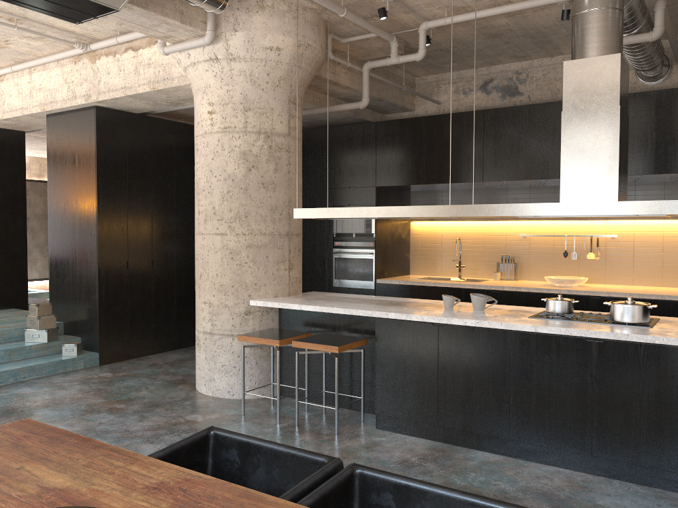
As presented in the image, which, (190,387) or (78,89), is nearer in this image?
(190,387)

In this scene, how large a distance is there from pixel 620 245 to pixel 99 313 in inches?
245

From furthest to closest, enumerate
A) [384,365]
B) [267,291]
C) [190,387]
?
[190,387]
[267,291]
[384,365]

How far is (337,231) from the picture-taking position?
8283mm

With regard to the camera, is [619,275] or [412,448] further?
[619,275]

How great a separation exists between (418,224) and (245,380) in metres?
4.00

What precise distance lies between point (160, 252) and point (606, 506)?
19.4 feet

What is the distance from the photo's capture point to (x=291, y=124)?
583 centimetres

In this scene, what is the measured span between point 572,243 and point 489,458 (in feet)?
13.5

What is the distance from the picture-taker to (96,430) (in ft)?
15.6

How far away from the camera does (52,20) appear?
5.97m

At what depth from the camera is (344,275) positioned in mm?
8244

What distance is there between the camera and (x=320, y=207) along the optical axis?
27.6ft

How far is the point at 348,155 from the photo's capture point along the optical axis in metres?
8.14

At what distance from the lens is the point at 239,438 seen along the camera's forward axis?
2498mm

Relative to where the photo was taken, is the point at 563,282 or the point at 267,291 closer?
the point at 267,291

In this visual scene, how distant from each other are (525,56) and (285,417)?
540 centimetres

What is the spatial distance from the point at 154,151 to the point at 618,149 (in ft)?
18.2

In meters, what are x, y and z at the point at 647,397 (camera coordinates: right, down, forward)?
(1.91, 0.89, 3.74)

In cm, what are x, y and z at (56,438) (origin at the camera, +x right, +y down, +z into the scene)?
(-112, 74, 240)

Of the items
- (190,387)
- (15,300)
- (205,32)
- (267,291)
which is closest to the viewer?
(205,32)

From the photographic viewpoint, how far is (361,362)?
528 cm

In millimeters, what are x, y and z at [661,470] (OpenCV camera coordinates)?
(1986, 1338, 3722)
